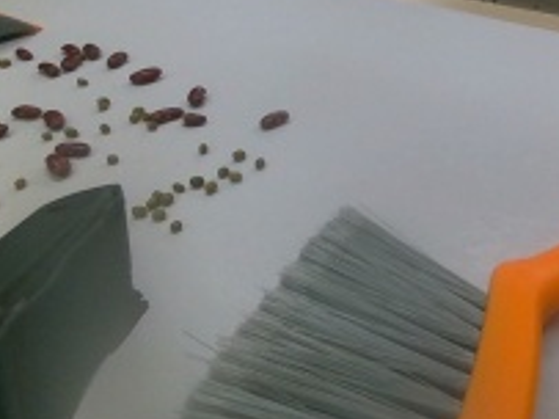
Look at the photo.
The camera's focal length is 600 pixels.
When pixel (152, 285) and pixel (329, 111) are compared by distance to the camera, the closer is pixel (152, 285).
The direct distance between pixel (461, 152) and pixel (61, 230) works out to 211 millimeters.
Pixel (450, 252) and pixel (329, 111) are 114 millimeters apart.
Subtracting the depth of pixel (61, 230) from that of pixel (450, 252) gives 127 millimeters.
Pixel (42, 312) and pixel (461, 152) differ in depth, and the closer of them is pixel (42, 312).
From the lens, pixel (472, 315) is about 183 millimeters away.
